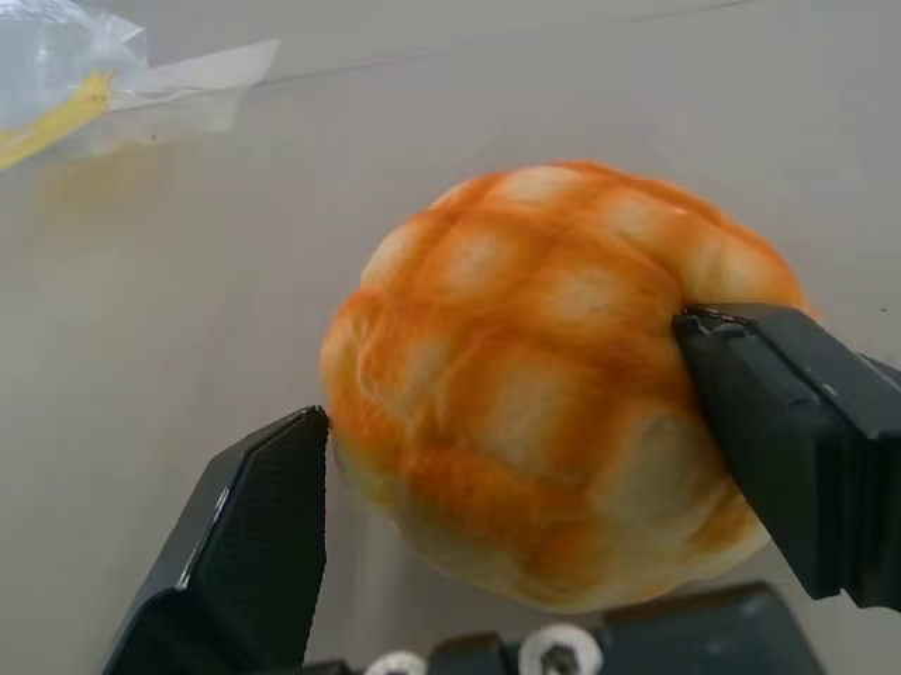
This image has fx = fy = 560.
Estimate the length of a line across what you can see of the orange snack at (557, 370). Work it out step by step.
Real size ≈ 7.5 cm
Edges: (521, 601), (591, 162)
Apparent size = sqrt((591 - 521)^2 + (601 - 162)^2) = 445 px
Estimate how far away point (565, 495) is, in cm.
7.4
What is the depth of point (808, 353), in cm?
6.6
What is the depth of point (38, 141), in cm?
18.6
